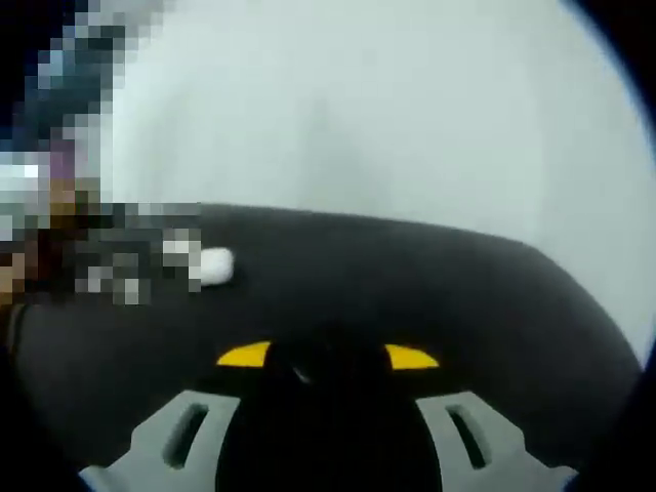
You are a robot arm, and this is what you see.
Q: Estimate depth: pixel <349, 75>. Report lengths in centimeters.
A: about 40.8 centimeters
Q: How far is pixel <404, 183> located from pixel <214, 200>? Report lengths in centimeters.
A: about 60.6 centimeters
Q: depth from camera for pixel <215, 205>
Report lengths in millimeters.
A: about 621 millimeters
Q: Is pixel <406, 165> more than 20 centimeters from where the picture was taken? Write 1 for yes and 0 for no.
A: 1
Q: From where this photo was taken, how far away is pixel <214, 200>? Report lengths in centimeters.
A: about 67.2 centimeters
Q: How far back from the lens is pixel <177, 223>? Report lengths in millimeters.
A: about 411 millimeters
